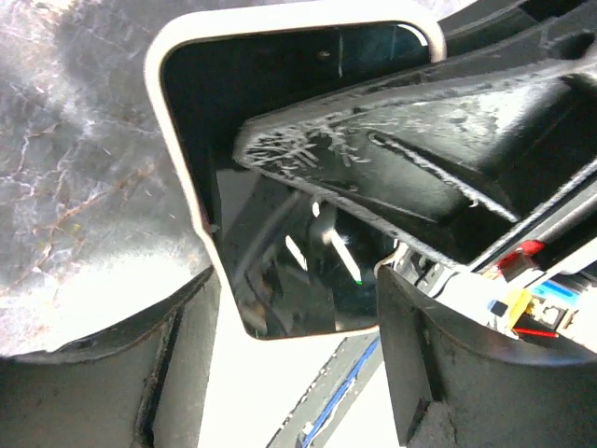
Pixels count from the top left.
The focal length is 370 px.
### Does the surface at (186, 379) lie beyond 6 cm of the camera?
yep

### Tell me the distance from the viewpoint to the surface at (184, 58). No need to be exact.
9 cm from the camera.

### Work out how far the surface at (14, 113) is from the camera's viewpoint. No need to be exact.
10 cm from the camera.

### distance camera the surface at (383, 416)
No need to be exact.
Around 53 cm.

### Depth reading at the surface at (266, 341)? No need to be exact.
Maybe 17 cm.

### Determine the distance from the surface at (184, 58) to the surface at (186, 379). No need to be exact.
The distance is about 8 cm.

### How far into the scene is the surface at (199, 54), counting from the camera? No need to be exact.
9 cm, roughly.

